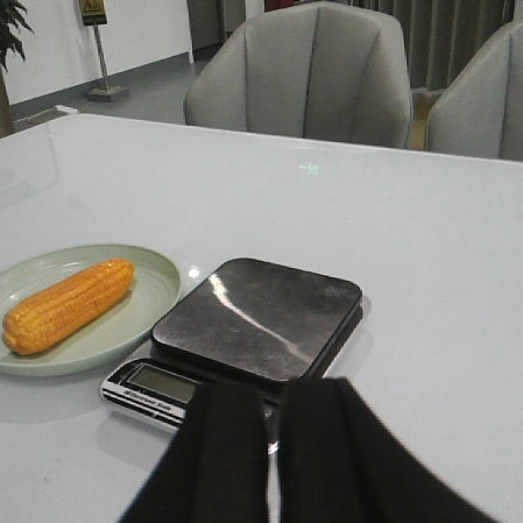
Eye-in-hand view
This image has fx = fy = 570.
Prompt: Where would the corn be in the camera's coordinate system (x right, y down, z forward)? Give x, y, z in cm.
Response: (-17.5, 4.2, 47.6)

